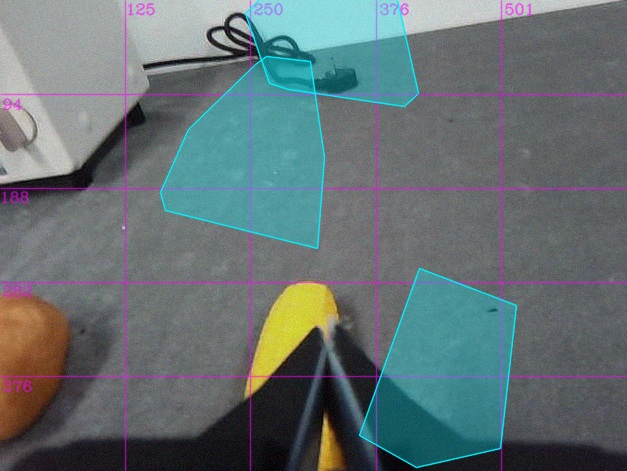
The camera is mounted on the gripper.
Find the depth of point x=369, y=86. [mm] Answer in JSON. {"result_mm": 580}
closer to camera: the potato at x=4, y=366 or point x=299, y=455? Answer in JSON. {"result": "point x=299, y=455"}
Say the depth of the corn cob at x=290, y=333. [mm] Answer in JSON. {"result_mm": 237}
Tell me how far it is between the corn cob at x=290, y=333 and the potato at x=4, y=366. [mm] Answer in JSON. {"result_mm": 138}
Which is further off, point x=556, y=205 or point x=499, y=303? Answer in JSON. {"result": "point x=556, y=205"}
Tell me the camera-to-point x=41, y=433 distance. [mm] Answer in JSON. {"result_mm": 271}
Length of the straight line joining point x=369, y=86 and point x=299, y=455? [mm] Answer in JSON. {"result_mm": 537}
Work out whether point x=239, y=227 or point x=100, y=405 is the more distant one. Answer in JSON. {"result": "point x=239, y=227"}
